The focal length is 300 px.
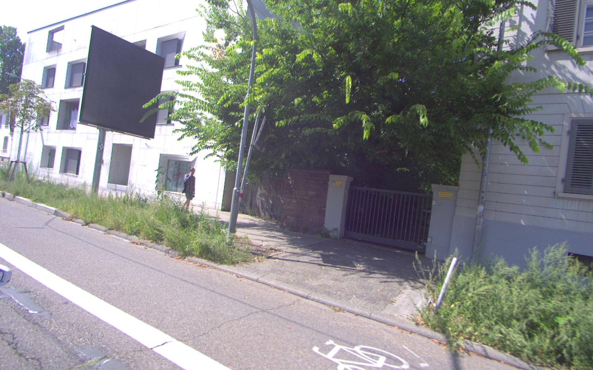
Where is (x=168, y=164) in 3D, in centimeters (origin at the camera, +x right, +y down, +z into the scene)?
(-777, -165, 1826)

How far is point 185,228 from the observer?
7.82 metres

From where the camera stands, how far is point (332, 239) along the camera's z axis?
32.3ft

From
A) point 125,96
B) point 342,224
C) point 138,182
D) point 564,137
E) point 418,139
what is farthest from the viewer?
point 138,182

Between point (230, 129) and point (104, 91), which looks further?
point (104, 91)

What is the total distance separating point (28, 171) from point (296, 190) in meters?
13.5

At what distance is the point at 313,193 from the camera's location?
34.5 ft

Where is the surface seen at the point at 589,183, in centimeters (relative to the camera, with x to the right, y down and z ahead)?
(682, -21, 711)

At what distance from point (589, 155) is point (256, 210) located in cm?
1173

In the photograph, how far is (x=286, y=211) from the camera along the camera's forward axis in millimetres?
11025

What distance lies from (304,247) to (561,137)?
6.72 metres

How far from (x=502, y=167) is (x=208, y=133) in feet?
30.2

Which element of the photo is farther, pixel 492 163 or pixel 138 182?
pixel 138 182

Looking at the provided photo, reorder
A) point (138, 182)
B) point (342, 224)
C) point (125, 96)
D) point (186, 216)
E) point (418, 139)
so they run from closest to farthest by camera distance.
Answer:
point (418, 139) < point (186, 216) < point (342, 224) < point (125, 96) < point (138, 182)

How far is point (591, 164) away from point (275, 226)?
904cm

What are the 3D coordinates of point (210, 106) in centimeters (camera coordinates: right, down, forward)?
(-253, -242, 887)

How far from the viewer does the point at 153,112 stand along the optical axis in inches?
437

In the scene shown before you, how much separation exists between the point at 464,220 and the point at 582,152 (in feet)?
9.43

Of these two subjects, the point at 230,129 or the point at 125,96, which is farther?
the point at 125,96

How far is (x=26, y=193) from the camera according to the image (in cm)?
1079

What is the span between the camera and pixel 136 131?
11226 millimetres

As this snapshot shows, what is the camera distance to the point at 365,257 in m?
7.95

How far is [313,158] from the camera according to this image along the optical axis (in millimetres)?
9115
